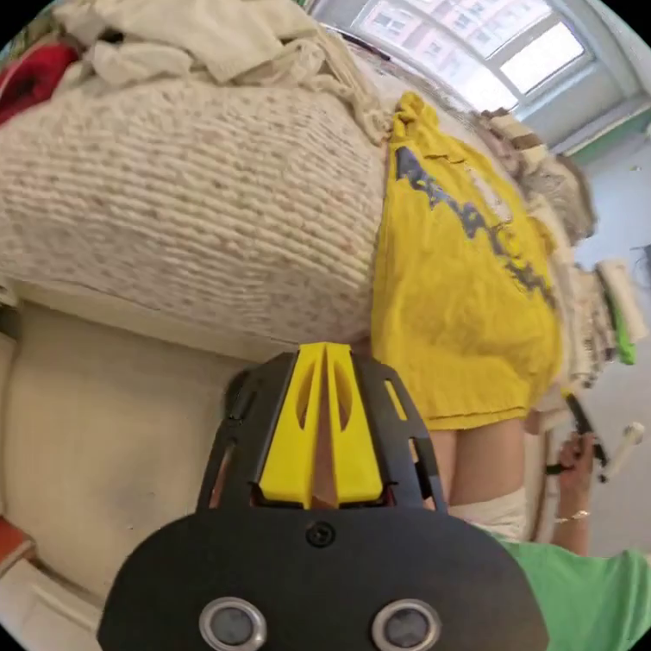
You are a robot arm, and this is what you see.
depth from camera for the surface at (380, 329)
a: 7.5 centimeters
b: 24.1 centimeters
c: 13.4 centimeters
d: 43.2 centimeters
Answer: b
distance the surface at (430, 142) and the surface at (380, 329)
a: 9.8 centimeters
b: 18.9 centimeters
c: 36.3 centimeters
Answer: c
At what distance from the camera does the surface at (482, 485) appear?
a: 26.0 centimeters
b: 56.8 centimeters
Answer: a
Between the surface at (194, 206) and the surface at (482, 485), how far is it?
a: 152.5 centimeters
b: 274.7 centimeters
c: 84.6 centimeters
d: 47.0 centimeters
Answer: d
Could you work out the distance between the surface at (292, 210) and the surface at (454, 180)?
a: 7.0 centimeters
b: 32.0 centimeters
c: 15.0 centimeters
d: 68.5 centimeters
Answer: b
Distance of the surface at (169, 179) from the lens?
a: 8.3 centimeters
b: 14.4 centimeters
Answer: b
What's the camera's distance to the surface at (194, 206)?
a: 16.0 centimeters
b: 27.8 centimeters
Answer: a
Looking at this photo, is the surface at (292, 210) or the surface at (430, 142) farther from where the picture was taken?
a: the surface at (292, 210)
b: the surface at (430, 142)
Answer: b
